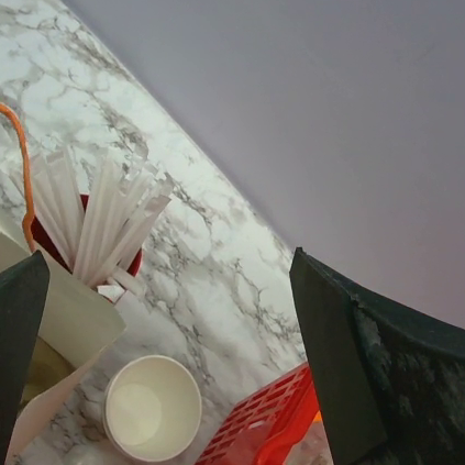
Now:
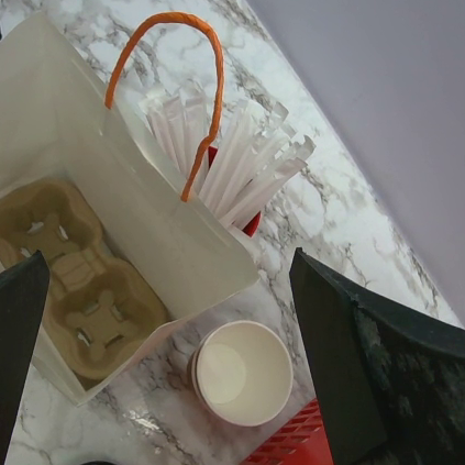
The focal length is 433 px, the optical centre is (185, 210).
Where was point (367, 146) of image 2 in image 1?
[237, 166]
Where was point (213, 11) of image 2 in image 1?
[74, 59]
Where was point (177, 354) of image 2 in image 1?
[89, 404]
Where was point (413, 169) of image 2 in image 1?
[279, 181]
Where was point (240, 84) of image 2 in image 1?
[111, 125]
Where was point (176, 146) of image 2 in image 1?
[46, 200]
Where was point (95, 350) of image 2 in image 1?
out of view
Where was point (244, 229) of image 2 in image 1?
[129, 268]
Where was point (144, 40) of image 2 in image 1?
[7, 94]
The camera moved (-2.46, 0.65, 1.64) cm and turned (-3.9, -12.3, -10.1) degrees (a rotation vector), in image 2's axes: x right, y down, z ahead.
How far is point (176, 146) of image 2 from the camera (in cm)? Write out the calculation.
Same point in image 1: (46, 200)
Lens distortion: small
With the camera's turn undone = (46, 200) rotated by (3.9, 12.3, 10.1) degrees = (149, 156)
Parallax in x = 149 - 176 = -27 px
Pixels from centre = 149 - 185 = -36 px
Depth = (focal length · move right - pixels from centre · move ahead) / parallax = (433 · (-2.46) - (-36) · 1.64) / (-27) = (-1065.18 - (-59.04)) / (-27) = -1006.14 / (-27) = 37.3 cm
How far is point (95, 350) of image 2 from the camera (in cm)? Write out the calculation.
Same point in image 1: out of view, so can't triangulate
Depth by eye ≈ 44.2 cm
